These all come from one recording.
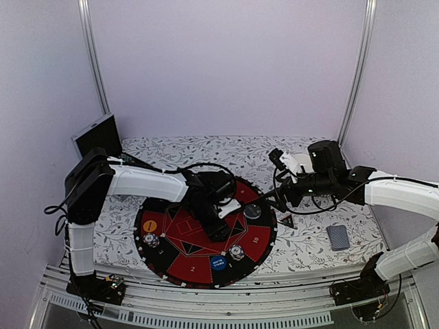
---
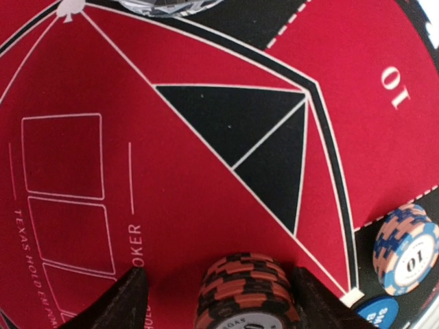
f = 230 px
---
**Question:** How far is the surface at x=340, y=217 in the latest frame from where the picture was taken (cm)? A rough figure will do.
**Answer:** 9

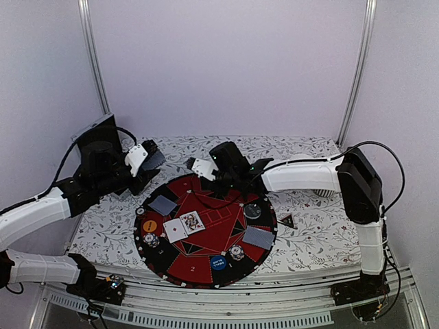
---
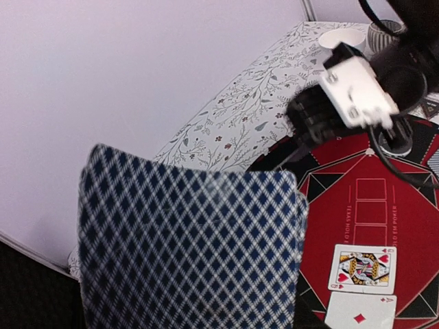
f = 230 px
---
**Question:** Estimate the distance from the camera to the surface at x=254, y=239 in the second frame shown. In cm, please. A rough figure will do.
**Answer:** 9

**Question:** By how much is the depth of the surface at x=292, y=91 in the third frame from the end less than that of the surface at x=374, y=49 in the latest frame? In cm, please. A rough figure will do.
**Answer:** 35

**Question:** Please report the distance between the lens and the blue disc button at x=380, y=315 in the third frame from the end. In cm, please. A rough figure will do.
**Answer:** 10

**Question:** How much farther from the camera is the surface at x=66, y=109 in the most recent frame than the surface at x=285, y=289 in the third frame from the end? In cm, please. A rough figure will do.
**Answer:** 34

